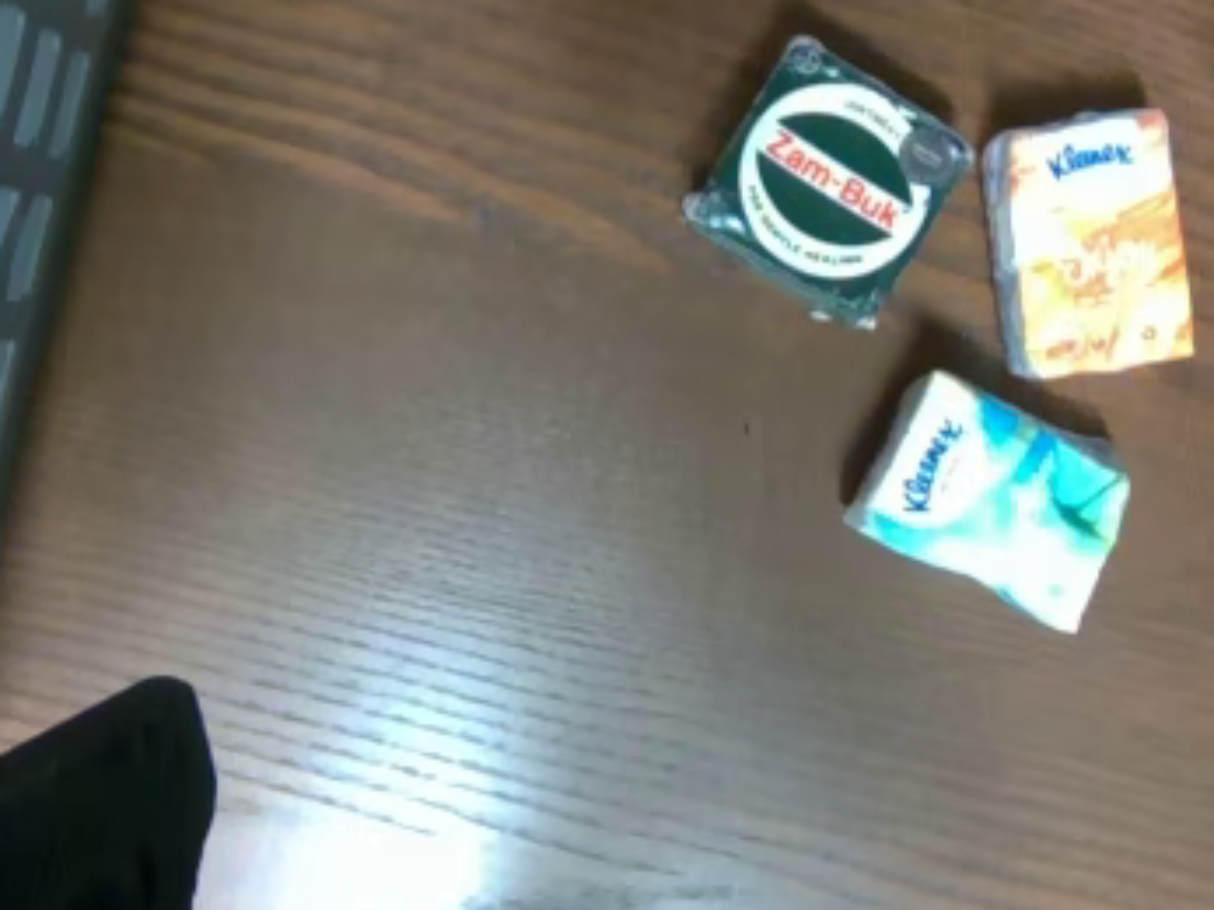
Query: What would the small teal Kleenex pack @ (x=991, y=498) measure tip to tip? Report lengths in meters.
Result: ~0.072 m
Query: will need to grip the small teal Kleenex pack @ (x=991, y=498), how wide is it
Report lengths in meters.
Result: ~0.048 m
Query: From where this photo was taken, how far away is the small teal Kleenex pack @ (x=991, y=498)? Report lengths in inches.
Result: ~12.7 in
